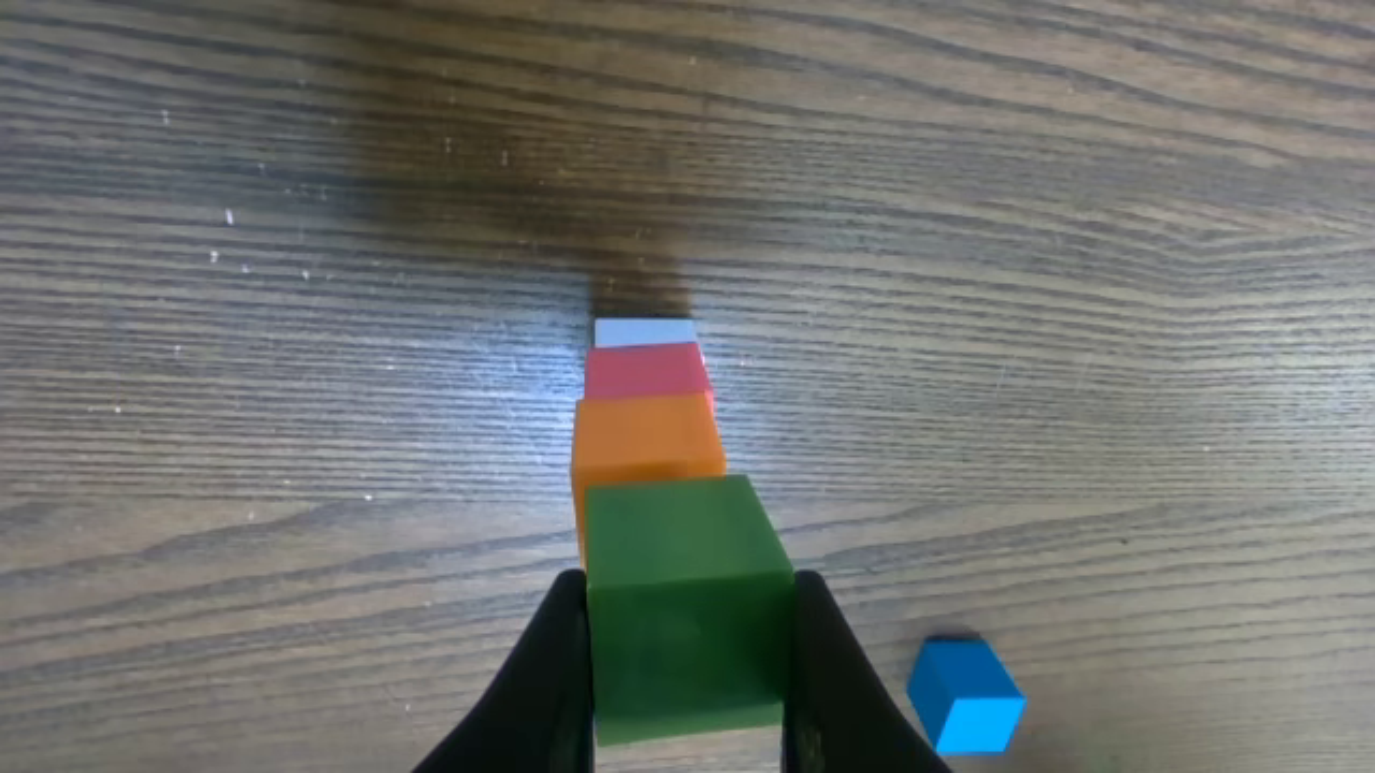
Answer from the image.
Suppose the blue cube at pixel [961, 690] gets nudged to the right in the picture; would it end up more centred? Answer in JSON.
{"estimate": "no"}
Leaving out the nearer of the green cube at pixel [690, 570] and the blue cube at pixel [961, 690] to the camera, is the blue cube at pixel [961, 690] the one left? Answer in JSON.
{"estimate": "yes"}
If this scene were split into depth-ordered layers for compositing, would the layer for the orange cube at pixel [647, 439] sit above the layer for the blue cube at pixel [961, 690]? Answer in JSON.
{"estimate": "yes"}
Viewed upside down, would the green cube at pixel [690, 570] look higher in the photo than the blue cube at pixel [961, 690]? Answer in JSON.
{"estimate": "no"}
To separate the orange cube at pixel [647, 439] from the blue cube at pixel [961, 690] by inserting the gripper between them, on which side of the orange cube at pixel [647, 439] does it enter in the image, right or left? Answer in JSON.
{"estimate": "right"}
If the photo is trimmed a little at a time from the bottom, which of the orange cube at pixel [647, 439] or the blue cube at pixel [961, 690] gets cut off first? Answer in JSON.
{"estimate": "the blue cube"}
